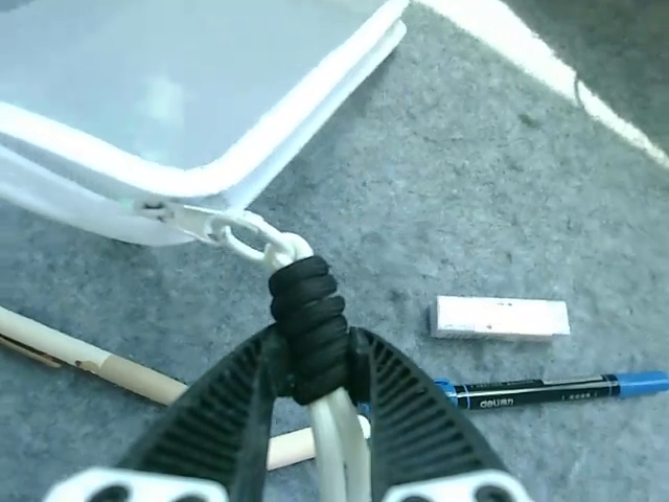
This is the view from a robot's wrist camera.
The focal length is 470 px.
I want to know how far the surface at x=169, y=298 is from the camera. 22.2cm, roughly.
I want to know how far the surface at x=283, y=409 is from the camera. 20.9cm, roughly.
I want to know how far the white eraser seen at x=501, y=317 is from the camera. 21.1cm, roughly.
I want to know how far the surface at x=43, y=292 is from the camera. 22.0cm, roughly.
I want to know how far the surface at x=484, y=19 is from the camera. 28.2cm, roughly.
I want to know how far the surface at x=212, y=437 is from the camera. 8.6cm, roughly.
